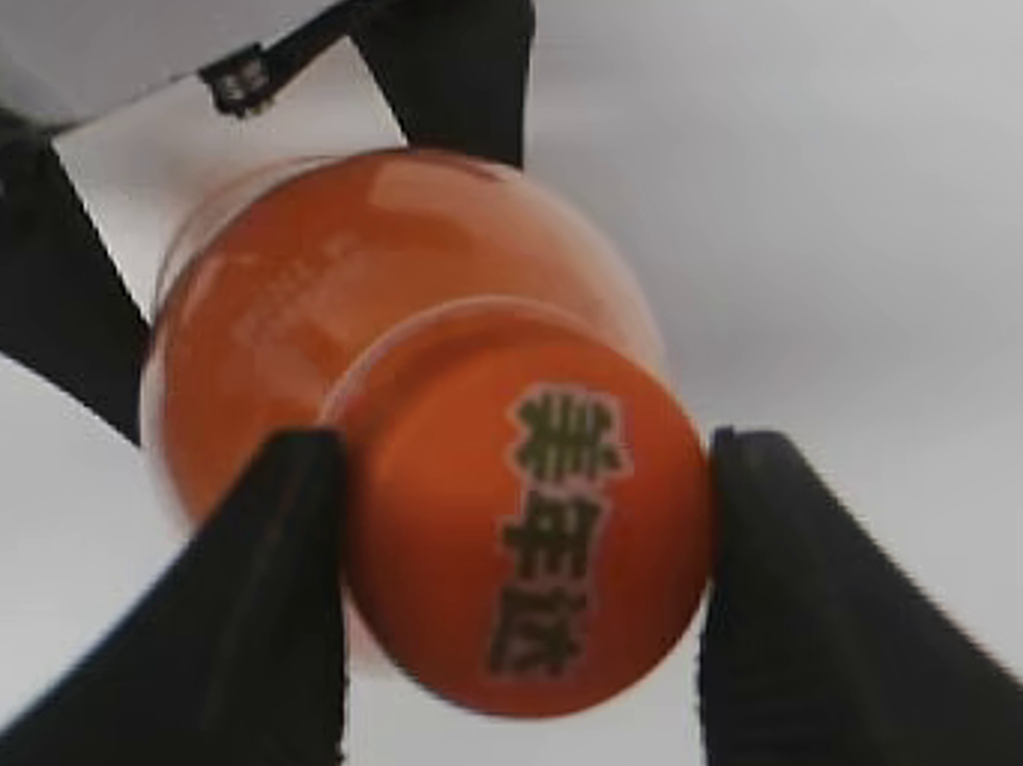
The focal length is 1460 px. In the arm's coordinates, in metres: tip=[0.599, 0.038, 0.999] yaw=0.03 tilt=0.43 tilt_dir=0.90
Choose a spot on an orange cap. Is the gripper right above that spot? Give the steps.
Orange cap: pixel (530, 519)
Going straight down, the gripper lands at: (530, 552)
Gap right in the picture: about -0.004 m
Gap up in the picture: about 0.007 m
Picture right, in the arm's axes = (cos(yaw), sin(yaw)) = (cos(0.03), sin(0.03)) = (1.000, 0.030)
Picture up, in the arm's axes = (-sin(yaw), cos(yaw)) = (-0.030, 1.000)
Move = gap right * picture right + gap up * picture up = -0.004 * (1.000, 0.030) + 0.007 * (-0.030, 1.000) = (-0.004, 0.007) m
New position = tip + move = (0.599, 0.038) + (-0.004, 0.007) = (0.595, 0.045) m
Distance to move = sqrt((-0.004)^2 + 0.007^2) = 0.008 m
Lined up (within 0.02 m)? 0.008 < 0.02, so yes
